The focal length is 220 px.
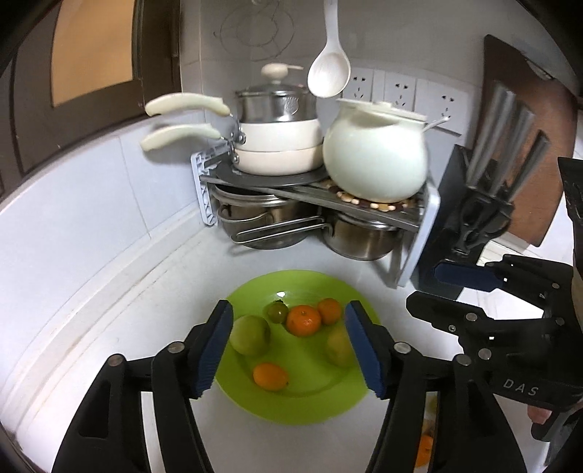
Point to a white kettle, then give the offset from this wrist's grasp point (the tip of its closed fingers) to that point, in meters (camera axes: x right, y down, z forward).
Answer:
[375,160], offset (0.101, -0.136, 0.104)

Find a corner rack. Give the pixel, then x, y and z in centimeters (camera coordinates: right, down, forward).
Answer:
(415, 233), at (16.8, -1.9, 26.4)

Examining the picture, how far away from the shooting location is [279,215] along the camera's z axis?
0.360 meters

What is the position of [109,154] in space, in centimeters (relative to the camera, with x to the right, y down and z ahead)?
(-27.0, -14.0, 23.3)

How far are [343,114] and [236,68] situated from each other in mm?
267

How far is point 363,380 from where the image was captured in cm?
21.2

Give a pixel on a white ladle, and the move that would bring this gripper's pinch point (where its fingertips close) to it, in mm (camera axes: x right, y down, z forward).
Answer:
(329, 73), offset (64, -307, 138)

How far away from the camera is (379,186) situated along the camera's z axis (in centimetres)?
25.5

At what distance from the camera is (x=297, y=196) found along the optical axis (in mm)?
313

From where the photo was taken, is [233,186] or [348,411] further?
[233,186]

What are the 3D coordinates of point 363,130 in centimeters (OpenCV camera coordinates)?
(8.6, -13.6, 22.5)

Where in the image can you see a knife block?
(480,203)

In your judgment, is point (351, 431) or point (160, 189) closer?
point (351, 431)

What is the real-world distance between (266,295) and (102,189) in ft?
1.000

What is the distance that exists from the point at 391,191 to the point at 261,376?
26.5 centimetres

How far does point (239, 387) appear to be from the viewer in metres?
0.207

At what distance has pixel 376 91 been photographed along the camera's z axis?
13.14 inches

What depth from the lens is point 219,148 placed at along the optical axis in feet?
1.301

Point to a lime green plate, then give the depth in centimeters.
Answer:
[254, 295], 31.5 centimeters

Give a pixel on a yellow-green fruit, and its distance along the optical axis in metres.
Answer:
(337,351), 0.219 metres

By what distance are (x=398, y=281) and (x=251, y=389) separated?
10.02 inches

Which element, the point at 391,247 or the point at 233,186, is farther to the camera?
the point at 391,247

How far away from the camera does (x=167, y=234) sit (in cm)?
38.1
